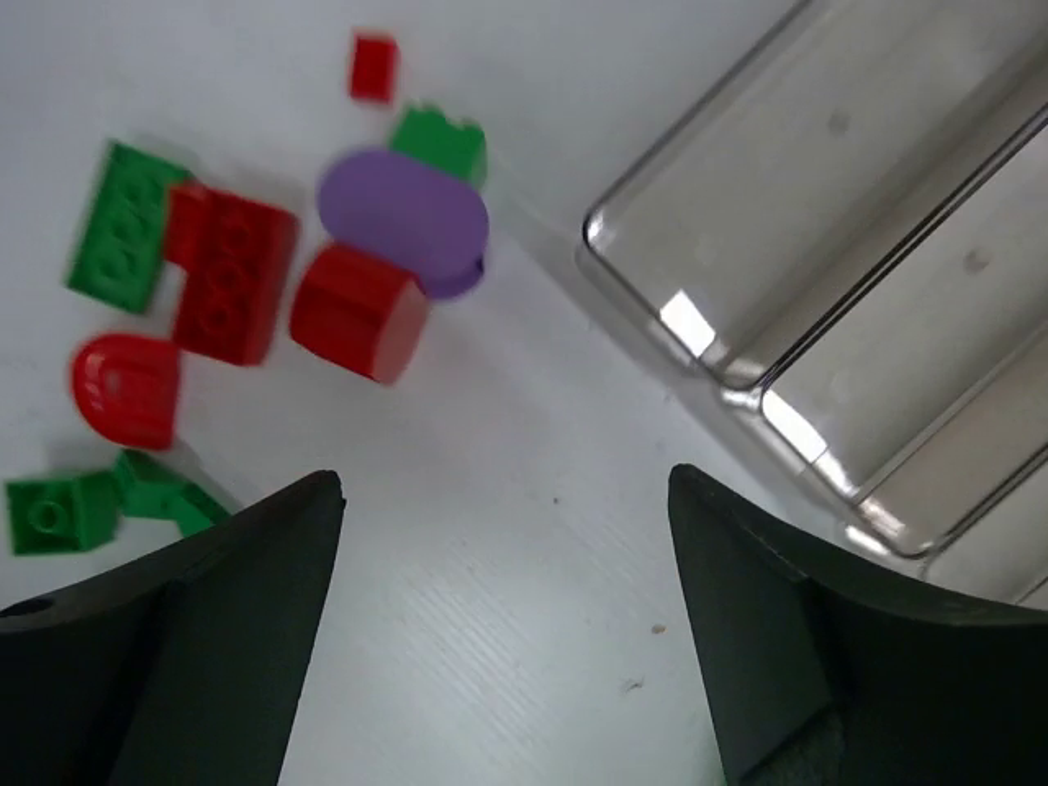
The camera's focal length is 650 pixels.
the small red lego near (377, 53) distance to camera (m):
0.251
the green brick near (118, 261) major axis length (m):
0.062
the green brick near (118, 261) real width (m):
0.031
the small red lego near (377, 53) est. width (m):
0.018
